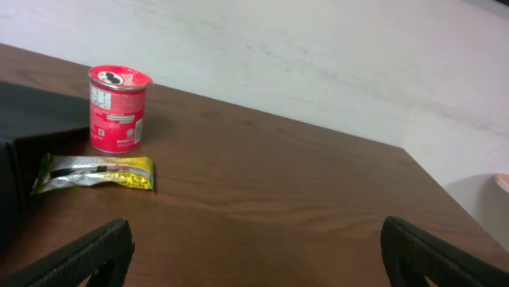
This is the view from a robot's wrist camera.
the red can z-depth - 32.0 cm
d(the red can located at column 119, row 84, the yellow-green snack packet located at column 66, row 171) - 11.8 cm
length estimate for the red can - 11.8 cm
